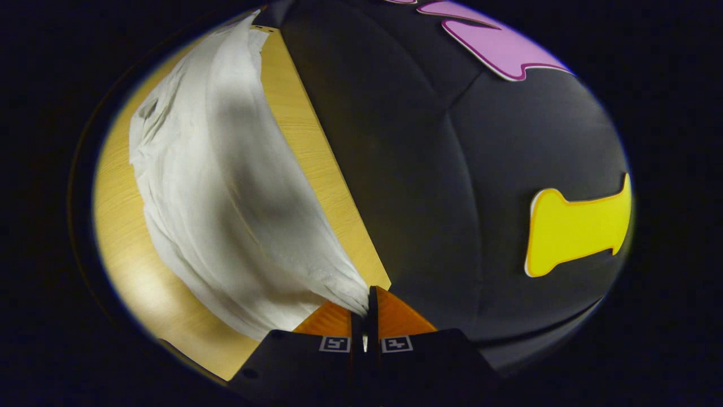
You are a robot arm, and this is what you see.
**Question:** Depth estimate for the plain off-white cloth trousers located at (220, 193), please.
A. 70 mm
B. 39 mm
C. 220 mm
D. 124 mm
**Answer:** D. 124 mm

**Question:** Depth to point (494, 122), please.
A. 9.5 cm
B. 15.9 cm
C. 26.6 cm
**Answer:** B. 15.9 cm

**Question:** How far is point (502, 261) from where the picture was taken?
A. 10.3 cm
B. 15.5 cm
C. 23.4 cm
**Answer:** C. 23.4 cm

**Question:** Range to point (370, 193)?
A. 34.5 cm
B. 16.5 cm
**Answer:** A. 34.5 cm

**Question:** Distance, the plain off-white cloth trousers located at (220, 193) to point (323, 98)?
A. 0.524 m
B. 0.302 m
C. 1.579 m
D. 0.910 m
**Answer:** B. 0.302 m

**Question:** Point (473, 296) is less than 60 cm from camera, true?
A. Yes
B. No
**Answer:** A. Yes

